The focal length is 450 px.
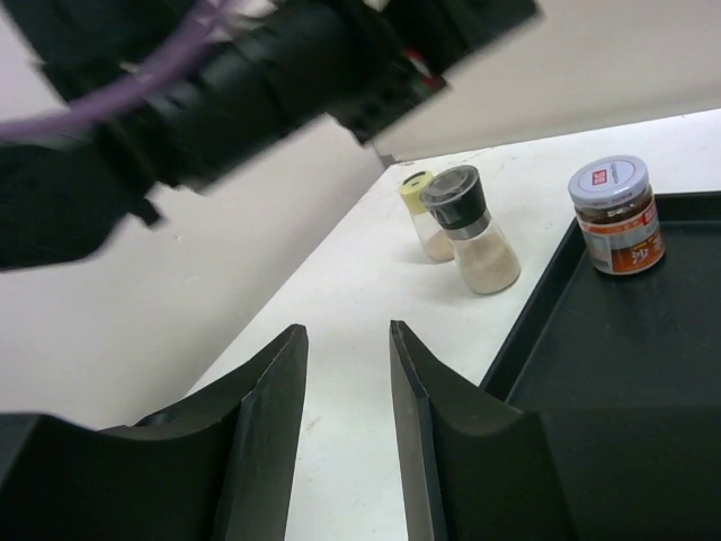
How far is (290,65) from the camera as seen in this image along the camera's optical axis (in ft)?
0.686

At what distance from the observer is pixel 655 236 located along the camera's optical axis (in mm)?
383

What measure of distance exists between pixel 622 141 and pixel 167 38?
1.859ft

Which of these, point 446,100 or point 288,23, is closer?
point 288,23

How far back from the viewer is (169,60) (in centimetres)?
19.1

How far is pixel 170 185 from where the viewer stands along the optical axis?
0.703 ft

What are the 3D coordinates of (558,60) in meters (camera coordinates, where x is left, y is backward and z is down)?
(-0.271, -0.607, -0.297)

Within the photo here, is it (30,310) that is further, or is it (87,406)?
(87,406)

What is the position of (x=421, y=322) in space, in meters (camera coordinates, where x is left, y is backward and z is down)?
(-0.068, -0.512, 0.056)

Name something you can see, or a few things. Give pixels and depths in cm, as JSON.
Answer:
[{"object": "black-capped grinder", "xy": [472, 231], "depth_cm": 44.3}]

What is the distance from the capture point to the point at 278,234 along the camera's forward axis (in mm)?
846

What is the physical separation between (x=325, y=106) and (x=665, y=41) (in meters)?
0.510

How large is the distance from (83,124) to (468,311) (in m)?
0.394

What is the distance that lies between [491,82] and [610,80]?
0.172 m

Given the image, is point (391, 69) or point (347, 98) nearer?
point (391, 69)

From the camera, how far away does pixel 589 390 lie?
34.7cm

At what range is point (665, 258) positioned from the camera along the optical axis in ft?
1.317

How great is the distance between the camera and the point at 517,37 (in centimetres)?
62.0
